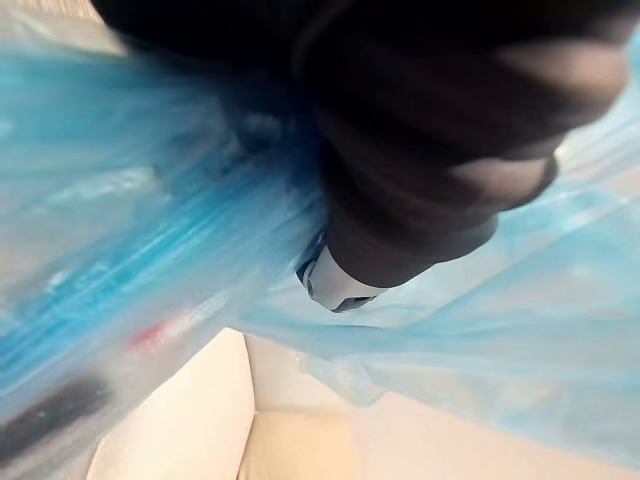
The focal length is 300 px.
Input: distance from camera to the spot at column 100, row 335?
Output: 3.3 in
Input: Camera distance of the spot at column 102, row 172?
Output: 3.3 in
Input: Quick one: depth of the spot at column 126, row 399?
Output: 4.7 in
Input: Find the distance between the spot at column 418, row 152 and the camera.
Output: 2.4 in
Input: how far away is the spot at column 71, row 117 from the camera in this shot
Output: 3.2 in
